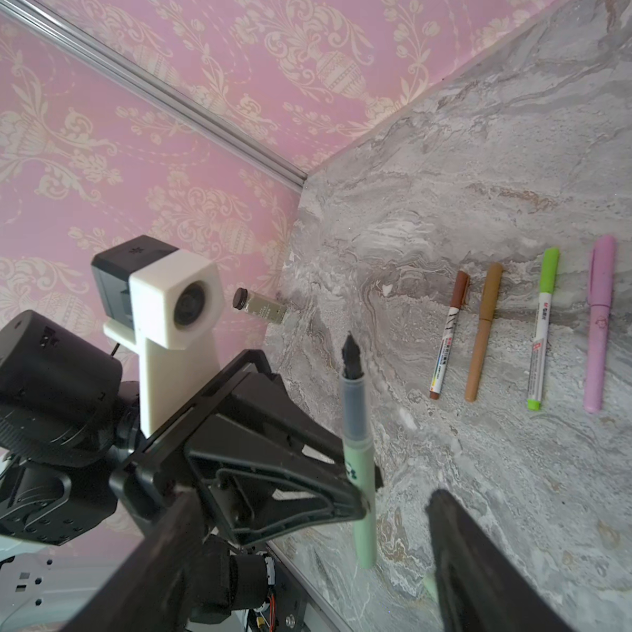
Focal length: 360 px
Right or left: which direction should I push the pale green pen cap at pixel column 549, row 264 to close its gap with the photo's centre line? left
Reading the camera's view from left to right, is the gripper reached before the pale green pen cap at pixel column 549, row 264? yes
